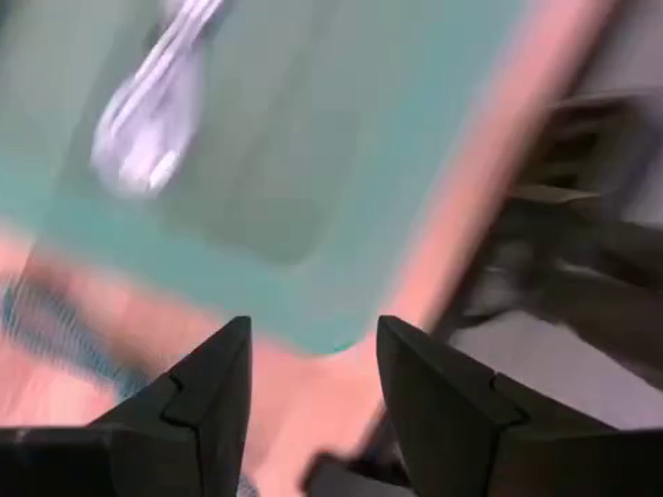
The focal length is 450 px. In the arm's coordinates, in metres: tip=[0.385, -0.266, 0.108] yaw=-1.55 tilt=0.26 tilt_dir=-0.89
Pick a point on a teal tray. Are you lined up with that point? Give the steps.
Teal tray: pixel (272, 235)
Spot straight below the gripper: (256, 262)
Gap right in the picture ≈ 0.007 m
Gap up in the picture ≈ 0.012 m
Picture right, in the arm's axes = (cos(yaw), sin(yaw)) = (cos(-1.55), sin(-1.55)) = (0.021, -1.000)
Picture up, in the arm's axes = (-sin(yaw), cos(yaw)) = (1.000, 0.021)
Move = gap right * picture right + gap up * picture up = 0.007 * (0.021, -1.000) + 0.012 * (1.000, 0.021) = (0.012, -0.007) m
New position = tip + move = (0.385, -0.266) + (0.012, -0.007) = (0.397, -0.273) m
Distance to move = sqrt(0.012^2 + (-0.007)^2) = 0.014 m
Lined up (within 0.02 m)? 0.014 < 0.02, so yes
